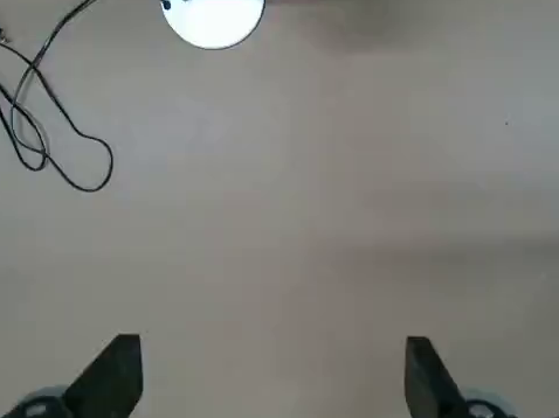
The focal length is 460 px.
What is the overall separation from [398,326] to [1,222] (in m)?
0.589

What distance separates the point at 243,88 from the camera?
623 millimetres

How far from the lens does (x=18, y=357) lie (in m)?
0.690

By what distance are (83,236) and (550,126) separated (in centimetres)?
67.3

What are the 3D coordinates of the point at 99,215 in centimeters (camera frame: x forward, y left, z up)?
(65.6, 25.5, -0.9)

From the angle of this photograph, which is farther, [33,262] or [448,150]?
[33,262]

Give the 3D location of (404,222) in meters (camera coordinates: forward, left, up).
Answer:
(0.631, -0.175, -0.019)

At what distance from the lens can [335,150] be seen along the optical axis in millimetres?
625

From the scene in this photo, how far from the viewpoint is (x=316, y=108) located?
2.033ft

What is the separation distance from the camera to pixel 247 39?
24.19 inches

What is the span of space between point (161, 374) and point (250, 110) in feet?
1.332

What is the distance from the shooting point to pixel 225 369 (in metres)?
0.673

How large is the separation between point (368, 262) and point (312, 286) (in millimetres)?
87

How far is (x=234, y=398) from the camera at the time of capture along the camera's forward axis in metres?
0.678

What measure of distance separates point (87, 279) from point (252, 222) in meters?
0.254

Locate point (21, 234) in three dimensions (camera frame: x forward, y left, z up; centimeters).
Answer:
(66.7, 37.0, -3.6)

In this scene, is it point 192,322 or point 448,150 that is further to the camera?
point 192,322

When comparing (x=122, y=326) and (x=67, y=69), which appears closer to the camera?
(x=67, y=69)

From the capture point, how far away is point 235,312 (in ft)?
2.171

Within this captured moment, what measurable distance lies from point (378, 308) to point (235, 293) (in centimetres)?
20.6

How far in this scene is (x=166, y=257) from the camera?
65.8 centimetres
